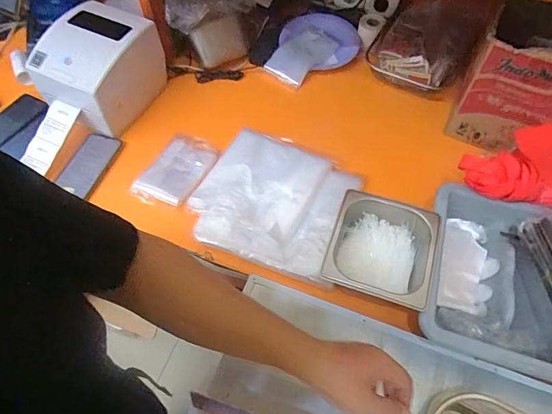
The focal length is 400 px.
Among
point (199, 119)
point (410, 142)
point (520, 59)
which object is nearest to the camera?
point (520, 59)

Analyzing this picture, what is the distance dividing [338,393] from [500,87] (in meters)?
0.613

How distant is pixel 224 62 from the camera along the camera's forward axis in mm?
950

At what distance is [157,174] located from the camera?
790 millimetres

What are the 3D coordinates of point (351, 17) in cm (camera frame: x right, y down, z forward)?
(19.2, -48.2, 102.1)

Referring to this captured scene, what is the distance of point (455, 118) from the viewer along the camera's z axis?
0.811 m

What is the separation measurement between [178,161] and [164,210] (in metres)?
0.122

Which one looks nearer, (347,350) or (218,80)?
(347,350)

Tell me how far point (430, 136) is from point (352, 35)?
1.054ft

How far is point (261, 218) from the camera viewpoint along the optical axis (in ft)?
2.373

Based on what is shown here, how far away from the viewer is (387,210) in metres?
0.676

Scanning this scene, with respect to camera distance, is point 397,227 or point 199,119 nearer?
point 397,227

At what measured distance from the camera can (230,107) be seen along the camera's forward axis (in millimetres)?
968

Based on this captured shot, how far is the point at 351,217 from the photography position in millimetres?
683

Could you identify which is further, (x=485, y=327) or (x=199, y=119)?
(x=199, y=119)

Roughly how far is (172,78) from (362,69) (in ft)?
1.470

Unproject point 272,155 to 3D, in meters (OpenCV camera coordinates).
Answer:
(-0.007, -0.102, 0.805)

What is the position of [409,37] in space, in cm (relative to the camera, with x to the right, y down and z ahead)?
(31.8, -40.4, 95.4)

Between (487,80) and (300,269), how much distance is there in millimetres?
478

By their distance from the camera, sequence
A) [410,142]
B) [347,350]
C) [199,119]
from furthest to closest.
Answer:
[199,119] > [410,142] > [347,350]

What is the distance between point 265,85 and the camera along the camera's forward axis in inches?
37.56

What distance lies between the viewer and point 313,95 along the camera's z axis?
95.4 centimetres

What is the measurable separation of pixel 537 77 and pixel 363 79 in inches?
14.01
